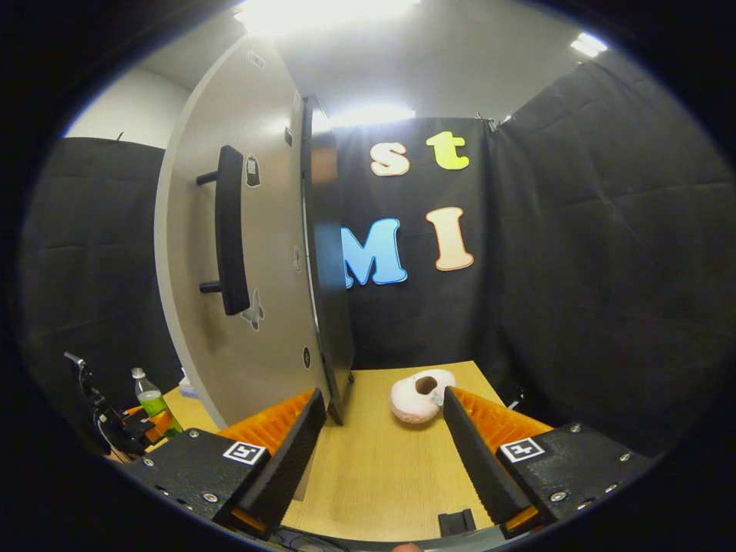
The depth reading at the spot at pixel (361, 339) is 99 cm.
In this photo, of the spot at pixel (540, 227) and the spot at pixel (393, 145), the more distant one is the spot at pixel (393, 145).
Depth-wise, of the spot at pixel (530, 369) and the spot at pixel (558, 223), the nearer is the spot at pixel (558, 223).
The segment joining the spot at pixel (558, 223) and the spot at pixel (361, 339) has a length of 90 cm.
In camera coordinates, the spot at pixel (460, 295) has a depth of 91 cm.
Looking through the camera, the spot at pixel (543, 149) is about 59 cm away.
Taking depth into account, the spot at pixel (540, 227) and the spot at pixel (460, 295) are 43 cm apart.
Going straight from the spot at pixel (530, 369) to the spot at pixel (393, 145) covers 122 cm.
